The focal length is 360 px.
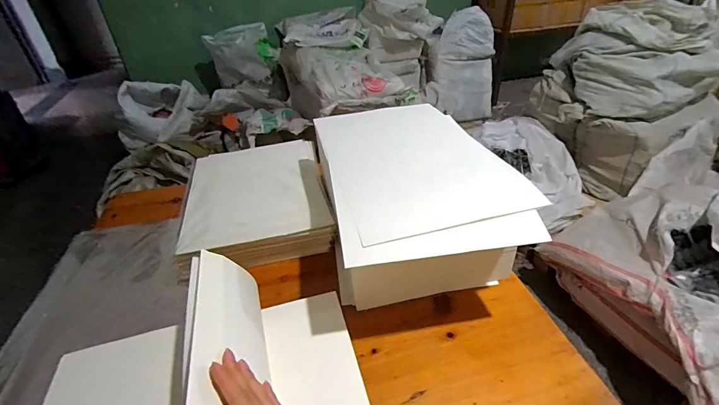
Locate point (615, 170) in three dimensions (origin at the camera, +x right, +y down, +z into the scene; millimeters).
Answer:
(1209, -151, 1686)

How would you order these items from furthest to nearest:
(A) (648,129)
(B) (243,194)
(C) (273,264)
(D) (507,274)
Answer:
(A) (648,129), (B) (243,194), (C) (273,264), (D) (507,274)

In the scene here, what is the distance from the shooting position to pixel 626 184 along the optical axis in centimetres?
165.2

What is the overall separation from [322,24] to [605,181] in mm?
1765

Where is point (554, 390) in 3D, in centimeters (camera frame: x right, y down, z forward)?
(24.6, 23.8, 45.1)

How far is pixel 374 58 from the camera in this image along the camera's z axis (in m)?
2.082

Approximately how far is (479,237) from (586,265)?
0.944m

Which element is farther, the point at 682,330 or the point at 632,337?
the point at 632,337

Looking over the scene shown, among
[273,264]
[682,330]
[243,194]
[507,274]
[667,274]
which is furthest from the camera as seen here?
[667,274]

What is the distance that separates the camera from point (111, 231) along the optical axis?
2.465 feet

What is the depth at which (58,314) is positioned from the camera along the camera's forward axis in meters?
0.546

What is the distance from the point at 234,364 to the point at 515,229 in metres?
0.364

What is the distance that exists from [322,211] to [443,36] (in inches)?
85.98

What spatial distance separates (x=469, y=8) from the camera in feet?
7.617

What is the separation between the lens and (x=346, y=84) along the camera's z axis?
5.539ft

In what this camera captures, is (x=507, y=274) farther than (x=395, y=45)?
No

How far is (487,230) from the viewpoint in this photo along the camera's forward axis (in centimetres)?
46.4

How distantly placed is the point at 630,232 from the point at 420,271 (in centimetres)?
104.2

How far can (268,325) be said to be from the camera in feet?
1.569

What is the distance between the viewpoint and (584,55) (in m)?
1.699

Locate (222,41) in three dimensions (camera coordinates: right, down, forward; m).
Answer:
(-0.836, -0.987, 2.184)

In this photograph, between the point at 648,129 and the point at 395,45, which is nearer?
the point at 648,129

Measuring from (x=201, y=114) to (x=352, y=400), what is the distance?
1.813m
